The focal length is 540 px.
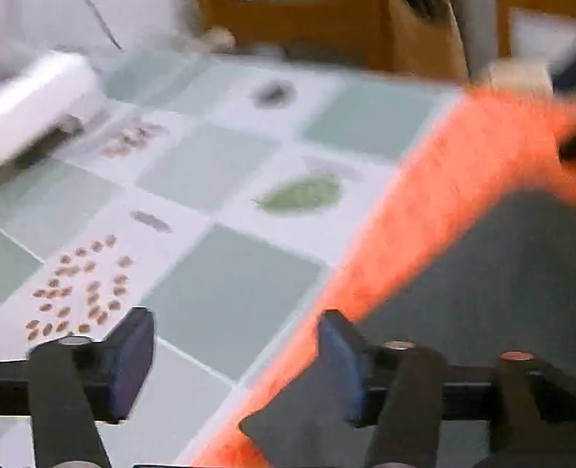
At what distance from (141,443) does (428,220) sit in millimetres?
216

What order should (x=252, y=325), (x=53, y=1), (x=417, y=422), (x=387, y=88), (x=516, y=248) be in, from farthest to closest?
(x=53, y=1)
(x=387, y=88)
(x=252, y=325)
(x=516, y=248)
(x=417, y=422)

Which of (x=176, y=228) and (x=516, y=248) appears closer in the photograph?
(x=516, y=248)

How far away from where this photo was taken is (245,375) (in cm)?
29.1

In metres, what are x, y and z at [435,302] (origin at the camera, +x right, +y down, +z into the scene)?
(0.070, 0.033, 0.253)

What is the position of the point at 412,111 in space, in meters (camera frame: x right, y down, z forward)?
(0.102, -0.096, 0.423)

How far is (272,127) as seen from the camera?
1.501 feet

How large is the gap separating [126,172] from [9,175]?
15.5 centimetres

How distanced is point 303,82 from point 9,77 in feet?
0.968

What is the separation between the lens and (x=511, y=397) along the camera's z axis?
0.269 ft

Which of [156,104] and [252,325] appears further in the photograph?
[156,104]

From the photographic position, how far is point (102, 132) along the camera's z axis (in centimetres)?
52.5

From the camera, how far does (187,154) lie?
459 mm

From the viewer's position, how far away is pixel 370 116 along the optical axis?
43.5 centimetres

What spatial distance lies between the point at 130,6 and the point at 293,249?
0.817 meters

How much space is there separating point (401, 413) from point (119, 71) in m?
0.630

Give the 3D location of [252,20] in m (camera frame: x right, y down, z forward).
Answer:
(-0.064, -0.412, 0.999)

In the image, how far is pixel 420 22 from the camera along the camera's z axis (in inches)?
30.71

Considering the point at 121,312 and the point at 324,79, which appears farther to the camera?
the point at 324,79

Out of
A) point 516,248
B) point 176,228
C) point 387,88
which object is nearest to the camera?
point 516,248

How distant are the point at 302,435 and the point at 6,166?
462 mm

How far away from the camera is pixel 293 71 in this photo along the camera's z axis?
51.7 cm

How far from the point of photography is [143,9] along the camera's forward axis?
98.9 centimetres
